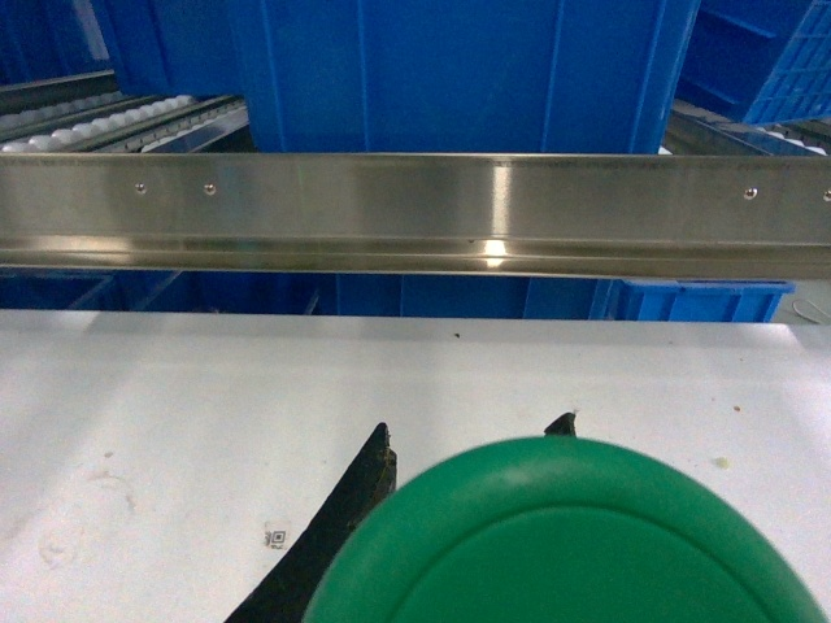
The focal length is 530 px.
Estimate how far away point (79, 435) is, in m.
0.409
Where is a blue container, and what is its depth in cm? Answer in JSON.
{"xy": [344, 74], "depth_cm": 37.0}
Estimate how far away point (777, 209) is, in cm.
38.9
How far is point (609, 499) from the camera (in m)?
0.068
